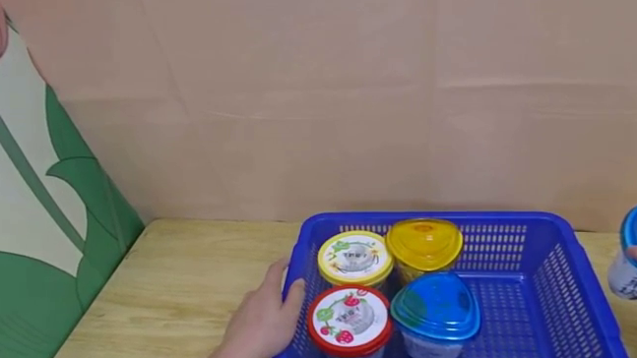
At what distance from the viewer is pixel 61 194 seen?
64.5 centimetres

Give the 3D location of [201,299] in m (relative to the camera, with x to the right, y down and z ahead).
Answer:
(-0.169, 0.194, 0.674)

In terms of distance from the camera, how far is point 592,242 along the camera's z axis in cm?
71.0

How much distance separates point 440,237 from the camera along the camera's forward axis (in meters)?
0.564

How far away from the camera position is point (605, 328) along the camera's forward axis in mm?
440

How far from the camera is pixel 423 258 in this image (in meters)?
0.546

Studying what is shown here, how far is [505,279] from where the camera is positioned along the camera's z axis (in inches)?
24.86

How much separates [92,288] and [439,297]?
50.8 cm

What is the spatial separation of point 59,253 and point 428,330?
48.8 cm

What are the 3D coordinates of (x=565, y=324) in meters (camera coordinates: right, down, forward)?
(0.287, 0.189, 0.515)

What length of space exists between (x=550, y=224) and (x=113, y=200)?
0.656 m

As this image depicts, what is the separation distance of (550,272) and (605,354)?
15.3 centimetres

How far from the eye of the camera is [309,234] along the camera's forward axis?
0.614 meters

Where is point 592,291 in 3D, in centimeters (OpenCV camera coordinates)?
(29.9, 13.6, 48.3)

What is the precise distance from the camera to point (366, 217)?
0.647 metres

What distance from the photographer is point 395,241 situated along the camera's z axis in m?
0.576

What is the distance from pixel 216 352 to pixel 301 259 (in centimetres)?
17.4

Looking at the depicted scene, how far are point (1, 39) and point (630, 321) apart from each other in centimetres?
84.7
